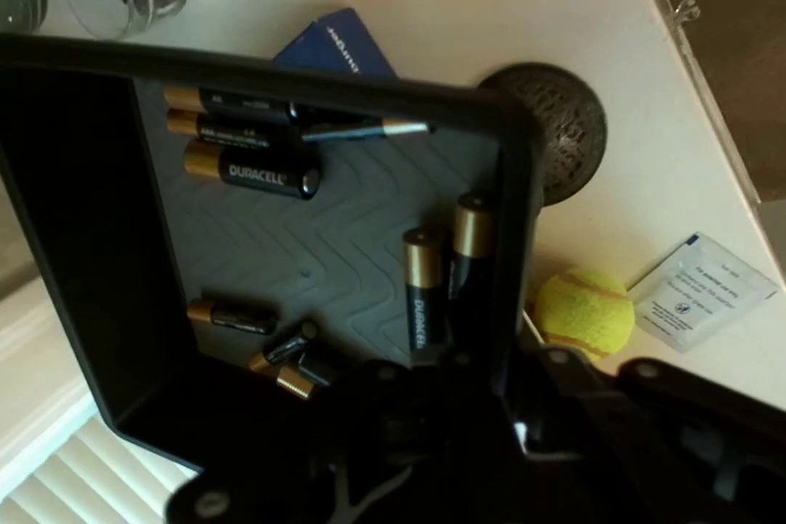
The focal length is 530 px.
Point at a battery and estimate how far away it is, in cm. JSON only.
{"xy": [275, 172], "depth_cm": 17.1}
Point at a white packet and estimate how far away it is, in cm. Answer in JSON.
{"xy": [699, 292], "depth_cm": 35.0}
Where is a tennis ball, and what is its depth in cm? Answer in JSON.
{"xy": [582, 314], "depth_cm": 33.2}
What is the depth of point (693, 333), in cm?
36.8
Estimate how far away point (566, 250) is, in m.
0.371
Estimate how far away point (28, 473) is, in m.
0.388
